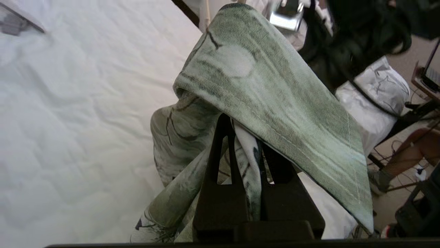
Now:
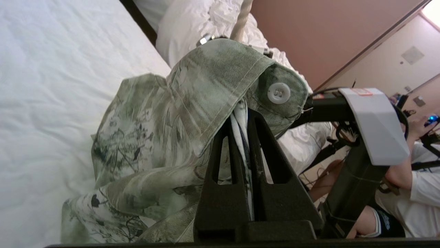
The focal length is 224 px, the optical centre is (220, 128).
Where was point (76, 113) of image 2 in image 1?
[133, 102]
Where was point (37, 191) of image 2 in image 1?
[108, 179]
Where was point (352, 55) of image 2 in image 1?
out of view
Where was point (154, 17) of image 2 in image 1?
[194, 1]
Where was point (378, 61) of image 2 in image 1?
out of view
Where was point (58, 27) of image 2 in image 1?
[108, 22]
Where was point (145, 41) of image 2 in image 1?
[188, 23]
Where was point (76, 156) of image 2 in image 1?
[138, 143]
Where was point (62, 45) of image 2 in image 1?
[113, 39]
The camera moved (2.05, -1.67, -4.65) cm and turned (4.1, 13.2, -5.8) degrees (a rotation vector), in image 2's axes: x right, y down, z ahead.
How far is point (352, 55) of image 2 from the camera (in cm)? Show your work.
Same point in image 1: out of view, so can't triangulate
Depth ≈ 298.6 cm
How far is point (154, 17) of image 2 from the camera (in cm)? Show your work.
Same point in image 1: (194, 1)
Lens distortion: small
With the camera's turn undone = (194, 1) rotated by (-4.1, -13.2, 5.8) degrees = (154, 11)
Shift in y = 11 − 17 = -6 px, too small to triangulate
Depth ≈ 130.4 cm
